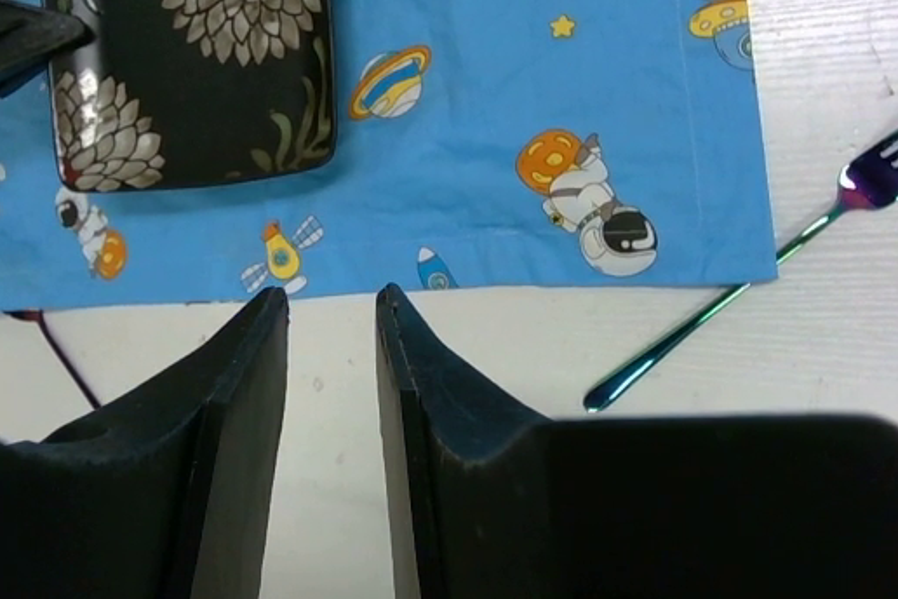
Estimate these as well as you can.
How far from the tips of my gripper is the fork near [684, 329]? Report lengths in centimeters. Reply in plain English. Close to 24.5 cm.
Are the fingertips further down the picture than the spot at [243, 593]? No.
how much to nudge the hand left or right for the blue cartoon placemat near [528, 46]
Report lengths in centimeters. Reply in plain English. Estimate: 9.7 cm right.
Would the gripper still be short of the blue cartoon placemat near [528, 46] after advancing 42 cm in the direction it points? No.
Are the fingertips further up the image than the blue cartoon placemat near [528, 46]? No.
